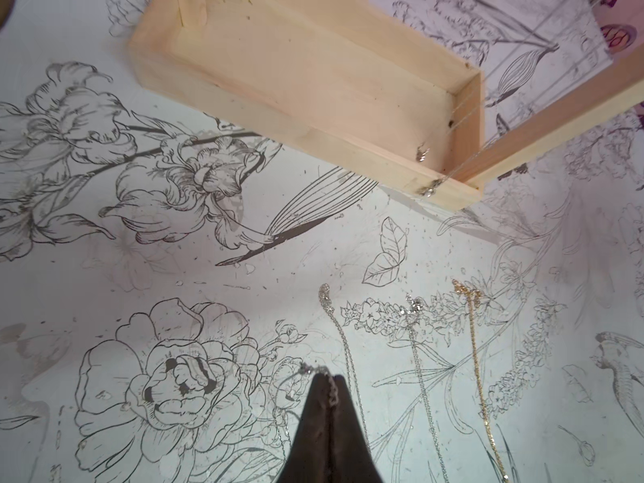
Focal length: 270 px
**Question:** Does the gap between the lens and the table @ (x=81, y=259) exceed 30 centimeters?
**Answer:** Nope

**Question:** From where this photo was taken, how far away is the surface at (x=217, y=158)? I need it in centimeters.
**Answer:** 22.1 centimeters

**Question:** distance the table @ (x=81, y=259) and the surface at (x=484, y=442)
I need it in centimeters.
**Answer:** 33.7 centimeters

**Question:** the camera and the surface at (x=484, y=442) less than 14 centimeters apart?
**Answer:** Nope

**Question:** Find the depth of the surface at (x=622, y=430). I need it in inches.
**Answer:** 11.2 inches

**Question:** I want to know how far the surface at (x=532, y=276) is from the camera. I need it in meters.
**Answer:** 0.296 meters

